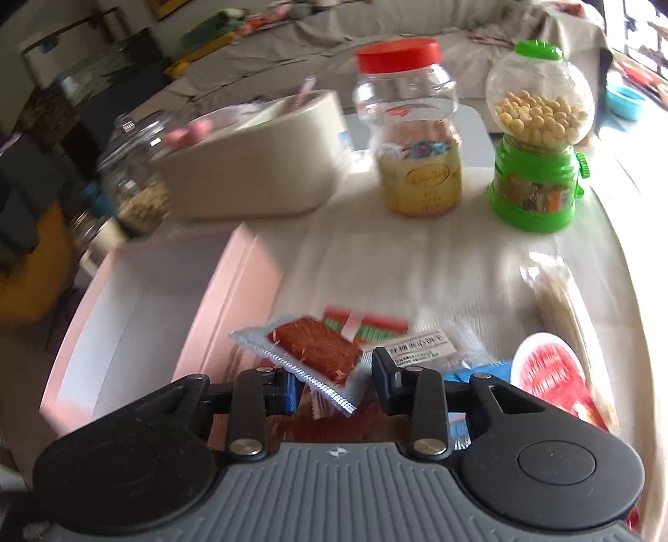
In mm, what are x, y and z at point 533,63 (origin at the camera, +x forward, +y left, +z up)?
(144, -138, 155)

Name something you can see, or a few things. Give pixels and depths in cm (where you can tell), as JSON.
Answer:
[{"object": "tabletop", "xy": [418, 259], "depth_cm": 24.2}, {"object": "open pink box", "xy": [234, 292], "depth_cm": 21.5}, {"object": "snack packet", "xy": [311, 355]}]

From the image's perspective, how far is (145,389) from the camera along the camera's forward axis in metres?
0.24

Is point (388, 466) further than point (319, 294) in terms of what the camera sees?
No

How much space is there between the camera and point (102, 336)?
0.27 meters

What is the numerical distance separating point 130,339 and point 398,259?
29.4cm

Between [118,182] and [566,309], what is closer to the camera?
[566,309]

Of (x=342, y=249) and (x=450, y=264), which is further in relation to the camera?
(x=342, y=249)

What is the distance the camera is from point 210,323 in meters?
0.19

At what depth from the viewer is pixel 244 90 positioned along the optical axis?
139.0 cm

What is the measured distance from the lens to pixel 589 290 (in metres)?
0.18

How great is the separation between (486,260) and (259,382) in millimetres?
199

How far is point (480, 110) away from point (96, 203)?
1.39m

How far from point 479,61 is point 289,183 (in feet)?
3.90

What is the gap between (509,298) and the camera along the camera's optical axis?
0.649 feet

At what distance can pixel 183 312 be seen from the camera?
284 millimetres

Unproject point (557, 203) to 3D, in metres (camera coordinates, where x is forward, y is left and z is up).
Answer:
(0.202, -0.178, 0.065)

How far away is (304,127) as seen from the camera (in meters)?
0.25
